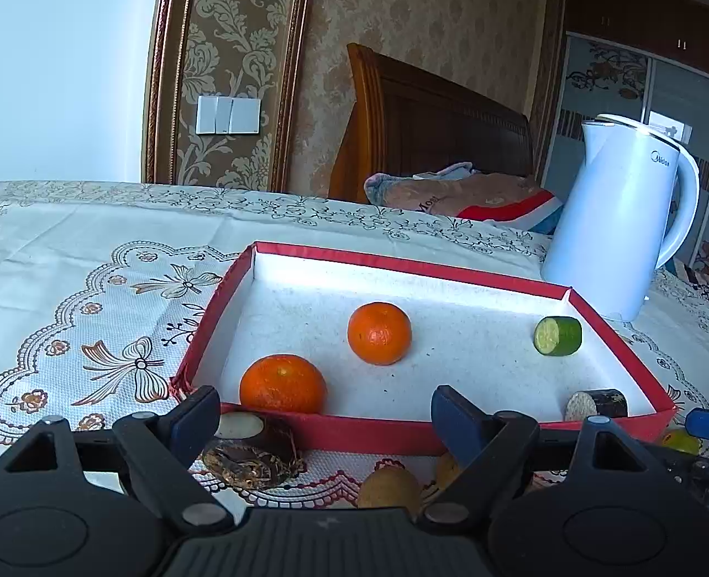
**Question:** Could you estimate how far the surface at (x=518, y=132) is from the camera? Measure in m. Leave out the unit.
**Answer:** 2.32

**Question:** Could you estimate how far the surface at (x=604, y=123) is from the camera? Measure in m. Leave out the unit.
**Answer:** 0.39

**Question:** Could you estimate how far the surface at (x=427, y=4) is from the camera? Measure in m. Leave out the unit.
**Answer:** 1.33

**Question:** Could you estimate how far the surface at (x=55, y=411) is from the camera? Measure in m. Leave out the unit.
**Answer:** 0.18

